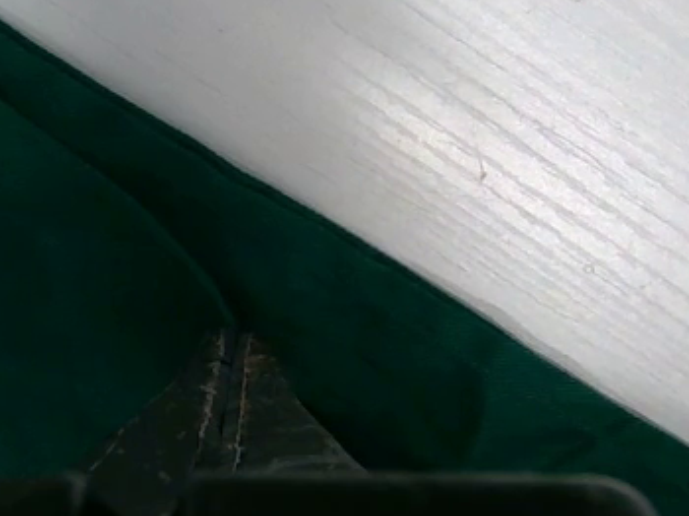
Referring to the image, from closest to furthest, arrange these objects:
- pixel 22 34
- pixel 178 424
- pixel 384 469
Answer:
pixel 178 424
pixel 22 34
pixel 384 469

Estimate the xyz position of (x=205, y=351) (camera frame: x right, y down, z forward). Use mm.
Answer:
(-24, 16, 130)

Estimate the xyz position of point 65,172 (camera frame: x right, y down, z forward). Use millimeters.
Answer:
(-55, -17, 147)

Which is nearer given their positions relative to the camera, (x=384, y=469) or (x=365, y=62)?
(x=365, y=62)

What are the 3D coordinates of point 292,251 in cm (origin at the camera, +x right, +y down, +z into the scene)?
(-1.1, -0.1, 15.5)

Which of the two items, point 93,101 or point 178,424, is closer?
point 178,424

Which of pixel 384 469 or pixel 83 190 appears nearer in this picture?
pixel 83 190

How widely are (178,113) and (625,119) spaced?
0.086 metres

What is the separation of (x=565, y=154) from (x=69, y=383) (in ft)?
0.365

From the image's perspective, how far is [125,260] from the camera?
0.502 ft

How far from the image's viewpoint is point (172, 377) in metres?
0.160

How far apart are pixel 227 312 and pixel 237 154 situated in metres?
0.032

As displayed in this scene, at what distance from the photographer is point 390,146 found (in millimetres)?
152

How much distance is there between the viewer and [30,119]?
0.473 ft

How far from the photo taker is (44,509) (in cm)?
3.6

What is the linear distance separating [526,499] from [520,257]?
12.9cm

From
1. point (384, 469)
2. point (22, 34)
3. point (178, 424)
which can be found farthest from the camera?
point (384, 469)

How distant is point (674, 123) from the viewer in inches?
6.08

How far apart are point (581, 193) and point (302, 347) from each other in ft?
0.209

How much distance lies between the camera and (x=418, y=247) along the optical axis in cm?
15.8

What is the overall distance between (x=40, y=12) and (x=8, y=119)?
0.021 metres

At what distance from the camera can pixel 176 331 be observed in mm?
158

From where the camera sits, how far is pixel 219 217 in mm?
152
